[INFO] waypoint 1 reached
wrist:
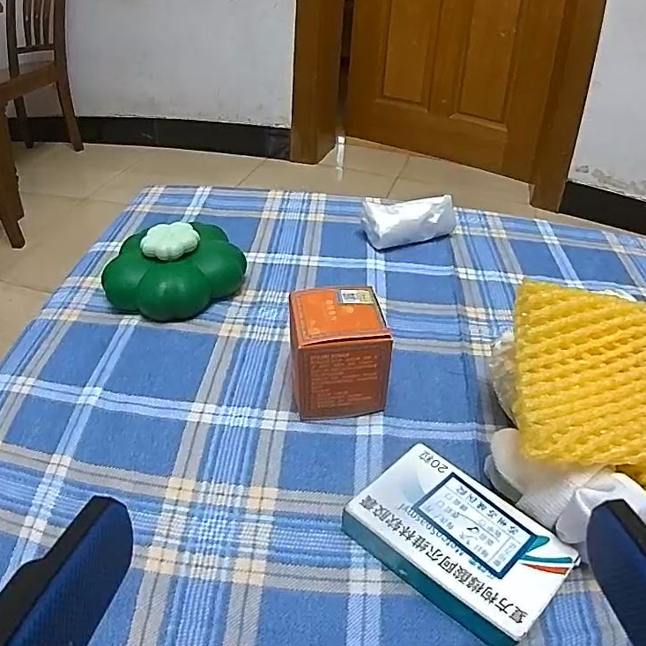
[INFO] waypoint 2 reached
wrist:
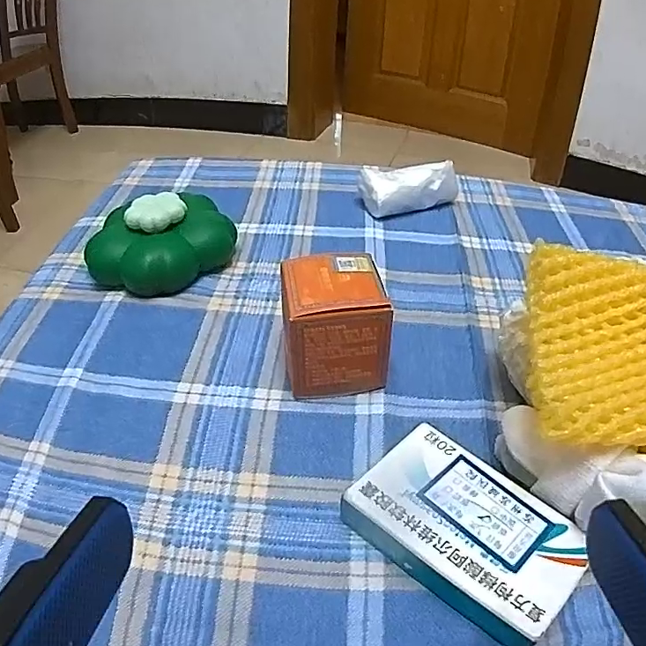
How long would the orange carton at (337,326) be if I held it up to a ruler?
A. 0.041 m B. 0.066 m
B
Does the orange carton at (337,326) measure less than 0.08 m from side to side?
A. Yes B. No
A
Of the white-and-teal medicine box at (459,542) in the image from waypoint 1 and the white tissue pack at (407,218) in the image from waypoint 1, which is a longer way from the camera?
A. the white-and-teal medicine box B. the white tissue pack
B
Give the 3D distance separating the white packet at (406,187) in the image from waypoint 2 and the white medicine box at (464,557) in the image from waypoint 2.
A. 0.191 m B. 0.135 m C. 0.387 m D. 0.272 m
D
